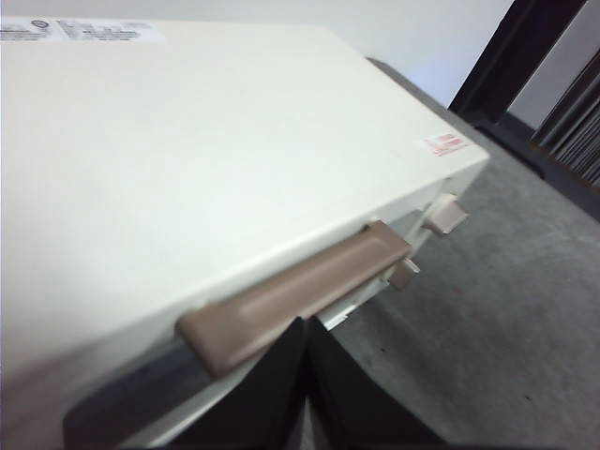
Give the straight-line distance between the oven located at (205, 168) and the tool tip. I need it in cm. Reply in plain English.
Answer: Approximately 11.7 cm.
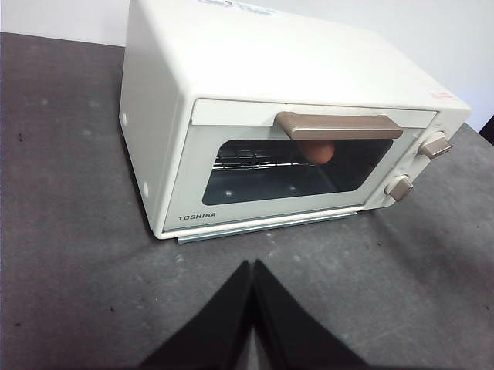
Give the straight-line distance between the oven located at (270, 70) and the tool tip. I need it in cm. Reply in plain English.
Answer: Approximately 23.4 cm.
